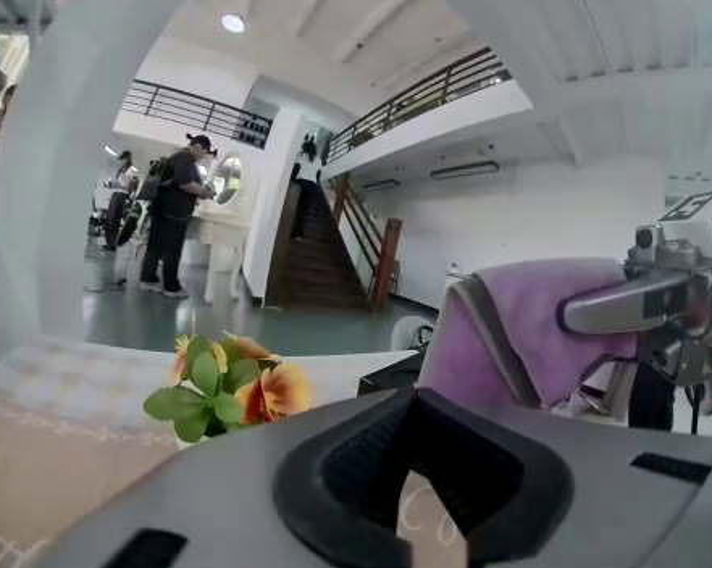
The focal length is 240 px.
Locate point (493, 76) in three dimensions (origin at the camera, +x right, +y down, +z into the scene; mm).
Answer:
(1462, -2434, 1969)

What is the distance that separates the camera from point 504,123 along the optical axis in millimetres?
1826

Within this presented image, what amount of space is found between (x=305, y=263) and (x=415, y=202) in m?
2.369

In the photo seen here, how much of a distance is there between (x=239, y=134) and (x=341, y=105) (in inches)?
99.14

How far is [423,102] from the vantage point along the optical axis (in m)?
2.984

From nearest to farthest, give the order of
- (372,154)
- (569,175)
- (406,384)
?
(406,384)
(569,175)
(372,154)

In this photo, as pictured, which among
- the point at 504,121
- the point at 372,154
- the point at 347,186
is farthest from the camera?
the point at 347,186

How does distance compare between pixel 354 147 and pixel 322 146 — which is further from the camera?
pixel 322 146

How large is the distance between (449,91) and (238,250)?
3314mm

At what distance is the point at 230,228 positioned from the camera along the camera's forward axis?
2305 millimetres

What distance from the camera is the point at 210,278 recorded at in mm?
2235

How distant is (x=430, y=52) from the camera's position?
382.8 centimetres

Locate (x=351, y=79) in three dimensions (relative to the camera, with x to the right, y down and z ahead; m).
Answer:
(-0.364, -5.107, 5.095)

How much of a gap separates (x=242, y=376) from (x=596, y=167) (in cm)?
355.4

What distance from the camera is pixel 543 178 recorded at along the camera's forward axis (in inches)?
93.40

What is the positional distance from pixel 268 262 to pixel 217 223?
0.609m

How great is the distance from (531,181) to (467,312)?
3508 mm

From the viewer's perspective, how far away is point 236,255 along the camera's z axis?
8.222 ft

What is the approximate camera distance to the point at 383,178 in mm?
4820

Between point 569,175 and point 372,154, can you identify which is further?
point 372,154

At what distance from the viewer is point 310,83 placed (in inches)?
193.56

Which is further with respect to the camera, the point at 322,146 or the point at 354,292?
the point at 322,146

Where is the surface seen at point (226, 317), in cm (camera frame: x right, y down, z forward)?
(-111.3, 28.6, 206.7)
